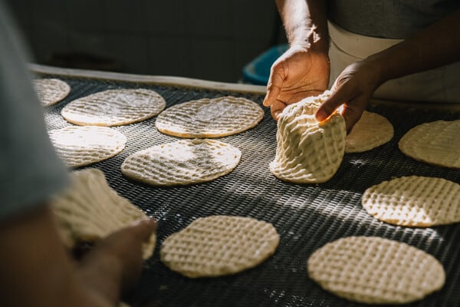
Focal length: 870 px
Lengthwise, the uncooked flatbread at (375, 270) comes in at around 0.19 meters.
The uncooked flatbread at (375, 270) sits 1.17 meters from the camera.
